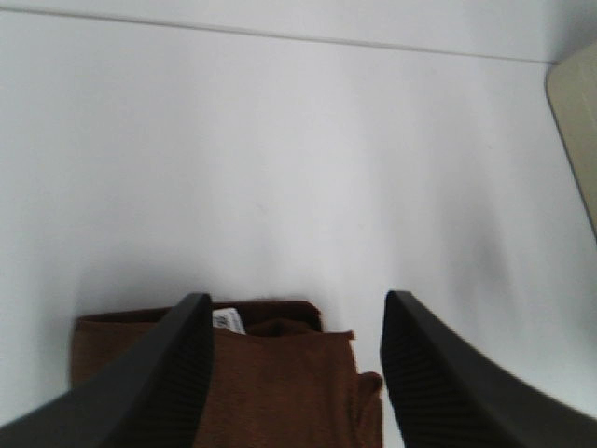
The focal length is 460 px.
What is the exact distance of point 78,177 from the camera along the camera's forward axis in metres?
0.273

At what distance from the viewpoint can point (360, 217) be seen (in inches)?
13.62

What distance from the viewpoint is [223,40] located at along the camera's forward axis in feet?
1.054

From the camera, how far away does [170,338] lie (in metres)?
0.092

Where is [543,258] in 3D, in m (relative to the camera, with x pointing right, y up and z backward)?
(0.216, -0.048, -0.408)

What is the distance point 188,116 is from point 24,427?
26.0cm

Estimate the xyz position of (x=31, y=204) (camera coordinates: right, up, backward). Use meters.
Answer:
(-0.149, -0.001, -0.261)

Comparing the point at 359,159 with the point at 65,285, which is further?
the point at 359,159

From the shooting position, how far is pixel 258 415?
9.76 inches

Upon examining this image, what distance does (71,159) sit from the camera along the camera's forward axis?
0.273 m

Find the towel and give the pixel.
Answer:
[270,383]

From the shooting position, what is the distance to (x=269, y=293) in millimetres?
307

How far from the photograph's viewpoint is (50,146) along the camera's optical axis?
0.270m

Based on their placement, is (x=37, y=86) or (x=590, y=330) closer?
(x=37, y=86)

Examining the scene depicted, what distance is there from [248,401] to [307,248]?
0.112 metres

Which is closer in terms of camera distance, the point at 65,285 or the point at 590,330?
the point at 65,285

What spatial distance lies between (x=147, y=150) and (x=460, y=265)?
9.92 inches

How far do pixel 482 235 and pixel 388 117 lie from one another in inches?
4.98
